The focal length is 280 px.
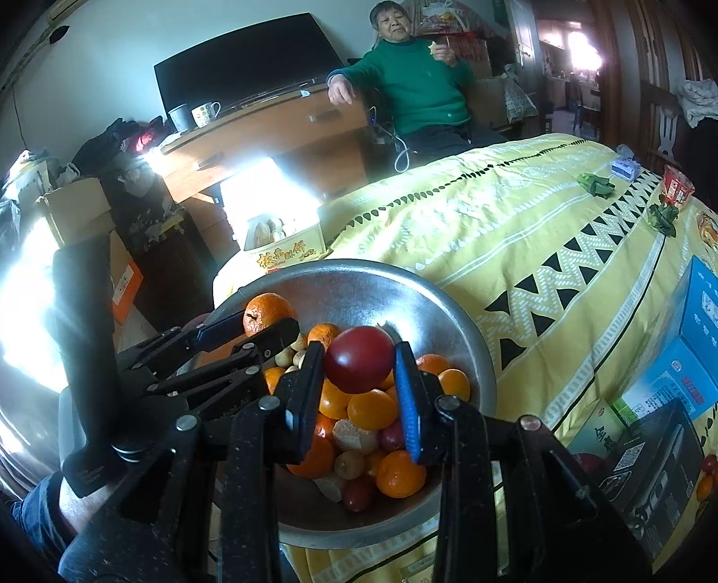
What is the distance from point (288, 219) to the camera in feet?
1.618

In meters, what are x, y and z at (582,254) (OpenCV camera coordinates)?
(0.375, -0.050, 0.336)

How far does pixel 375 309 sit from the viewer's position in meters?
0.310

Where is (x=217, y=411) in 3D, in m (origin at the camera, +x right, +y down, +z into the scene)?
(-0.061, 0.056, 0.103)

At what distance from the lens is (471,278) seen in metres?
0.354

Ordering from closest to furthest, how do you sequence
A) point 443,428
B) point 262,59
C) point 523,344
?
point 443,428, point 523,344, point 262,59

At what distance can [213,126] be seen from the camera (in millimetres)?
742

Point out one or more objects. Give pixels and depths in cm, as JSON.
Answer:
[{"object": "red fruit", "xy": [359, 359], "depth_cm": 10.6}]

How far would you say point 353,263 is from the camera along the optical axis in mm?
310

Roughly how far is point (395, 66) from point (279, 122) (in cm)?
54.8

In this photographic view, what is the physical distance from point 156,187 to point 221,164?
14.69 inches

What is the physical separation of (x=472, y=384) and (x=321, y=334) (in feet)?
0.538

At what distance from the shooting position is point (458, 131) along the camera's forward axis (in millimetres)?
1009

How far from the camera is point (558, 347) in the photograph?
0.825 ft

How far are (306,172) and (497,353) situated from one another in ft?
3.300

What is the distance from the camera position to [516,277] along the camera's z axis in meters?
0.342

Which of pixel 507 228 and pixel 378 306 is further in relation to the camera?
pixel 507 228

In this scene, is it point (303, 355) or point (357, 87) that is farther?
point (357, 87)
